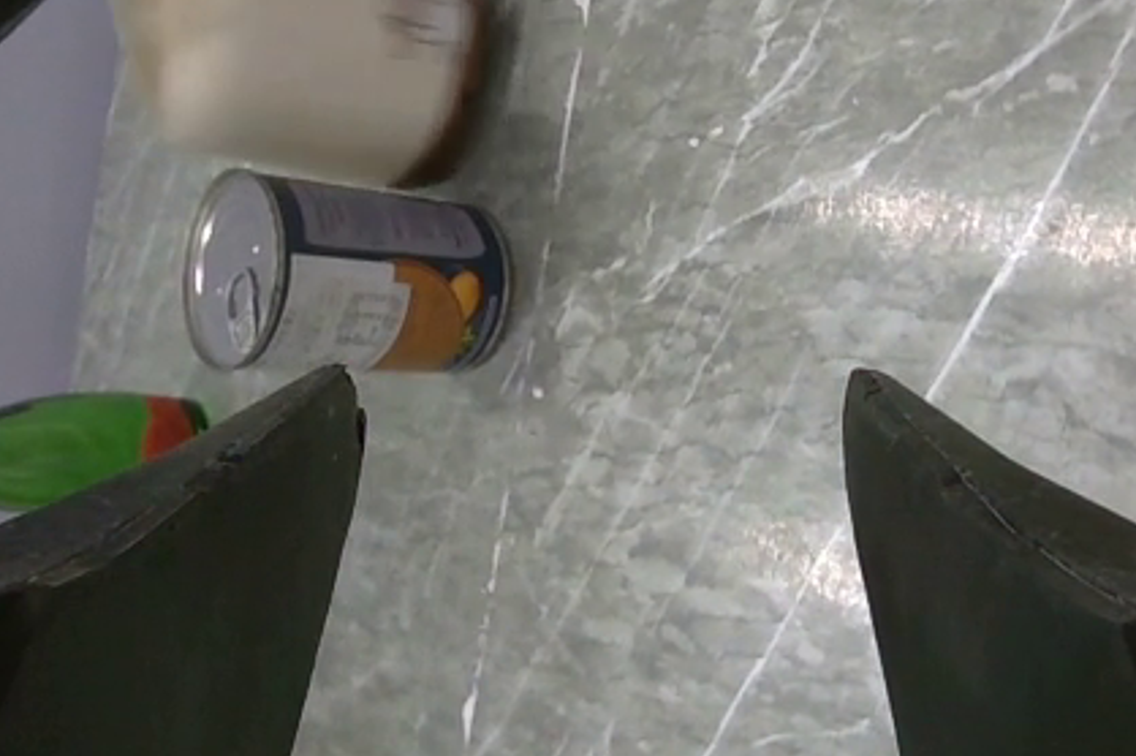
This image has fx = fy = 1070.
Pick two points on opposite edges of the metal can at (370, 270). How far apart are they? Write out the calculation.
Real size ≈ 12.5 cm
Endpoints: (186, 268), (509, 273)
Apparent size = √((509 − 186)² + (273 − 268)²) = 323 px
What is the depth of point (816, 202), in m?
0.346
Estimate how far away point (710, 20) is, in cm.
38.4
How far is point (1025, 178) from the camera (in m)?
0.299
